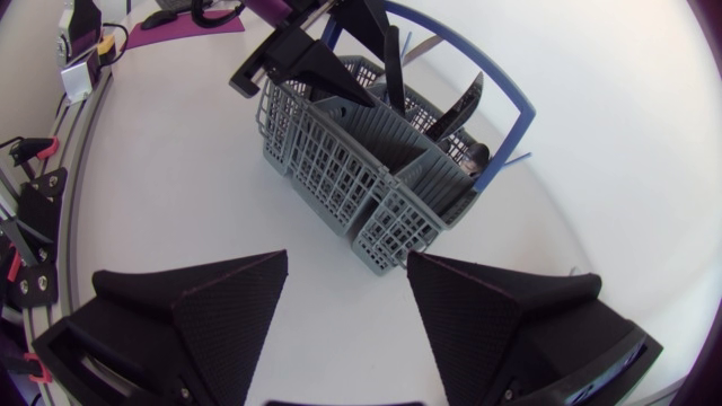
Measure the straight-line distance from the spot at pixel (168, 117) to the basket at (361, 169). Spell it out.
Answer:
thirty centimetres
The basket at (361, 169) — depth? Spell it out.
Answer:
twenty-one centimetres
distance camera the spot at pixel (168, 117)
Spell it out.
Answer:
thirty centimetres
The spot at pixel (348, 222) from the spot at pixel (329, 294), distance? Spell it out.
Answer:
seven centimetres
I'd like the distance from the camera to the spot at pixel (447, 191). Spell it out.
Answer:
twenty-six centimetres
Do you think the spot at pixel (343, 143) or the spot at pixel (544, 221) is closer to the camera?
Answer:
the spot at pixel (343, 143)
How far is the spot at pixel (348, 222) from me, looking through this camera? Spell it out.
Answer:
twenty-six centimetres
